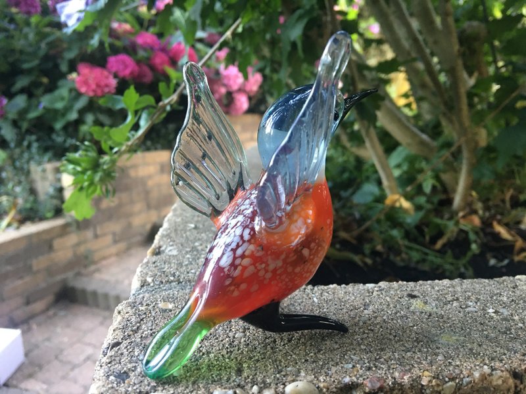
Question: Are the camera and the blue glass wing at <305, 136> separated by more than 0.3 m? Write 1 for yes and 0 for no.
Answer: 0

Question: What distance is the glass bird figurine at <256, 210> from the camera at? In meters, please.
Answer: Somewhere near 0.213 m.

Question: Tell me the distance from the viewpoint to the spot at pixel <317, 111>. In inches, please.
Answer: Looks like 7.5 in.

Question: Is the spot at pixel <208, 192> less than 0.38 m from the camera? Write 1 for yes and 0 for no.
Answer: 1

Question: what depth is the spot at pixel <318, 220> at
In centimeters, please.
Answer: The spot at pixel <318, 220> sits about 21.7 cm away.

